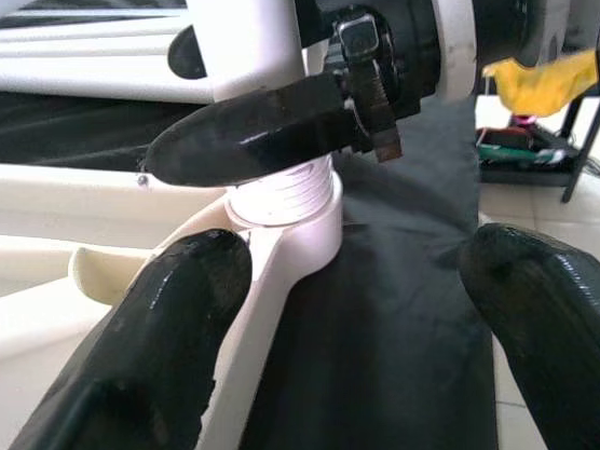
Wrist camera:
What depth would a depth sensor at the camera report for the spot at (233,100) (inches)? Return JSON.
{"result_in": 5.1}
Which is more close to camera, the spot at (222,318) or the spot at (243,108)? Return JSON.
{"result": "spot at (222,318)"}
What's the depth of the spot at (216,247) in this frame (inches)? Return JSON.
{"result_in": 3.4}
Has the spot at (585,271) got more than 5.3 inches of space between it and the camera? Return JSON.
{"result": false}
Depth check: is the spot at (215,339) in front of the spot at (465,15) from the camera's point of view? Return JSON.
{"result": true}
